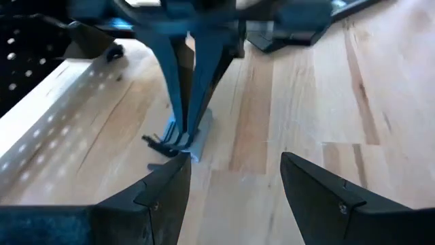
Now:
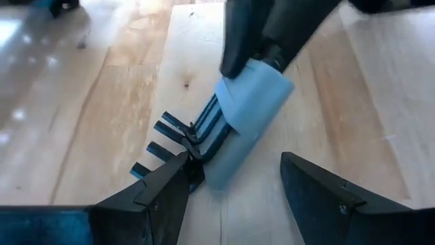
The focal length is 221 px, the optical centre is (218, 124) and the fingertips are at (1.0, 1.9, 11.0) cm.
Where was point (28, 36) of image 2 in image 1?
[92, 72]
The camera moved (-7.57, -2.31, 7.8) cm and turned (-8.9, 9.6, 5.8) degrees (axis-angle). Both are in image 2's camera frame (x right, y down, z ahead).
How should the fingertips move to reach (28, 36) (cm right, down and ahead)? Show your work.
Match in image 1: (92, 72)
Lens distortion: small
With the camera's turn undone = (92, 72) rotated by (8.9, -9.6, -5.8) degrees = (21, 42)
Disparity in x = 21 - 28 = -7 px, too small to triangulate
Depth by eye ≈ 18.6 cm
Right of the camera ≈ -16.2 cm
Down from the camera ≈ -7.5 cm
Offset = (right, down, depth) - fingertips = (-16.2, -7.5, 18.6) - (1.0, 1.9, 11.0) = (-17.2, -9.4, 7.6) cm
Between the fingers? no
